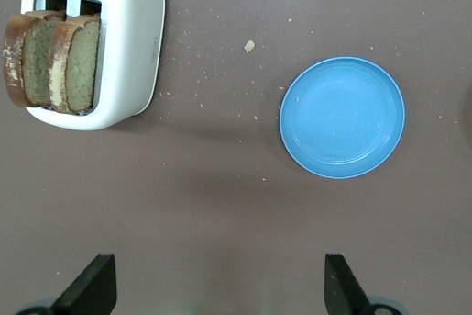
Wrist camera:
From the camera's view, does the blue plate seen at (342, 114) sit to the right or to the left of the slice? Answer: Right
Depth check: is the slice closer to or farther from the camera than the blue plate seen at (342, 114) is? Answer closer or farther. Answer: Closer
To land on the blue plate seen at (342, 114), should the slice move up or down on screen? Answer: Down
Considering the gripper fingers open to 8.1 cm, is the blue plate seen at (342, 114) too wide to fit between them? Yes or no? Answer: Yes
